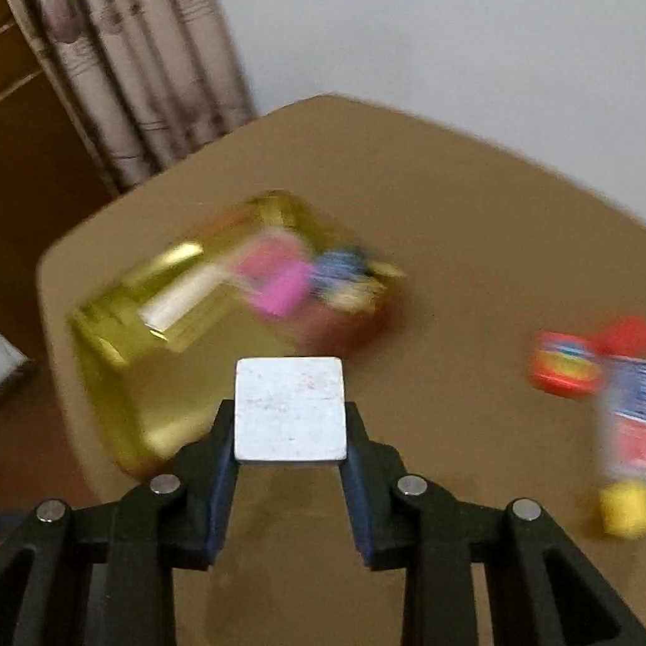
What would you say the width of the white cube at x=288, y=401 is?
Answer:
2.9 centimeters
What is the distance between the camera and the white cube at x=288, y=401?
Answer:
10.1 centimeters
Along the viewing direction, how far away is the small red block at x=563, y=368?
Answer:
23.8 centimeters
